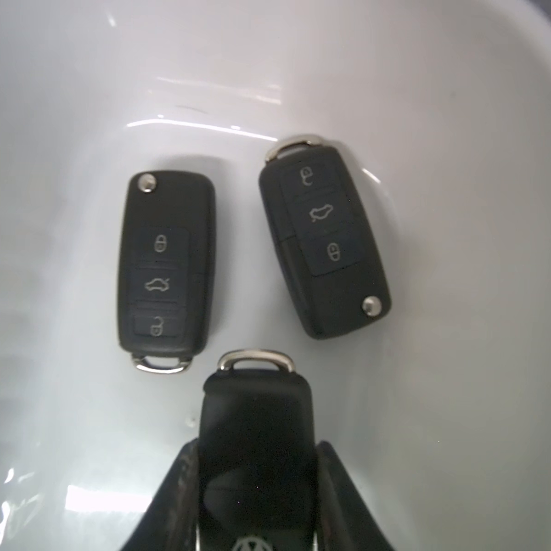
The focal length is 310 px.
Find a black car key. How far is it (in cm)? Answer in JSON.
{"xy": [169, 232], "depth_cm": 10.9}
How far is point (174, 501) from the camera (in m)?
0.069
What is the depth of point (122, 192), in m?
0.125
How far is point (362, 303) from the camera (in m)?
0.106
